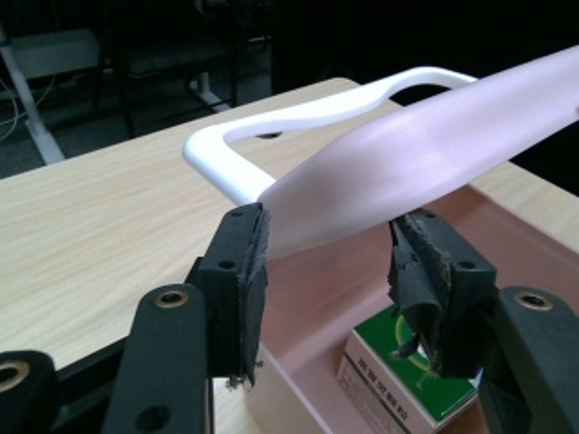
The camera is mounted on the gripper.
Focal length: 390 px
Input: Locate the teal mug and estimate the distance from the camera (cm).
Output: Not in the image
